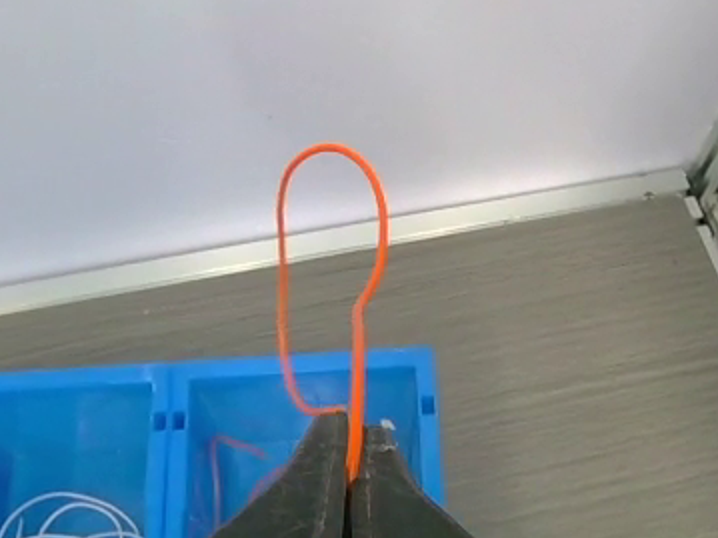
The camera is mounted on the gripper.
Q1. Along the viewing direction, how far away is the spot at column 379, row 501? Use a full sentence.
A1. From where the picture was taken, the spot at column 379, row 501 is about 3.9 in away.

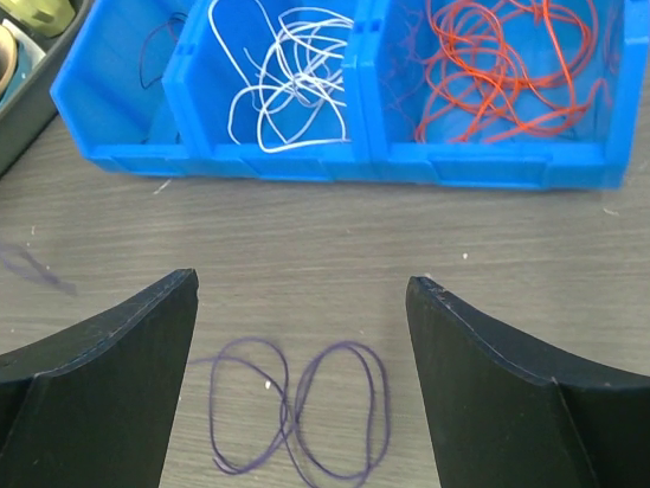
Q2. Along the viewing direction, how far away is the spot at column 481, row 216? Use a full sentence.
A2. From where the picture was taken, the spot at column 481, row 216 is about 13.3 in away.

